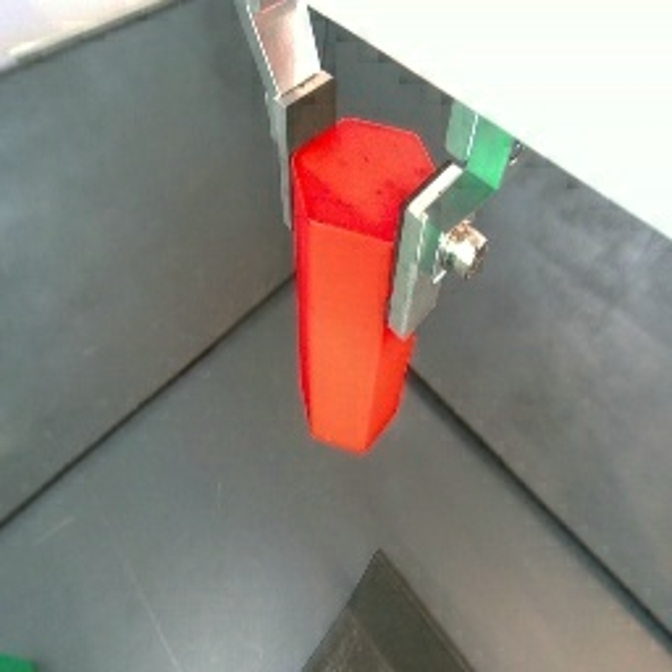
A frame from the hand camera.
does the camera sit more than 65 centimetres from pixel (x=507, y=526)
No.
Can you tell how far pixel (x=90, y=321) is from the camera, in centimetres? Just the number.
32.8
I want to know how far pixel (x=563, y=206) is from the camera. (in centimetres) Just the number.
30.6
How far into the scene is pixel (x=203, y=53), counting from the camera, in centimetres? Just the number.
36.5
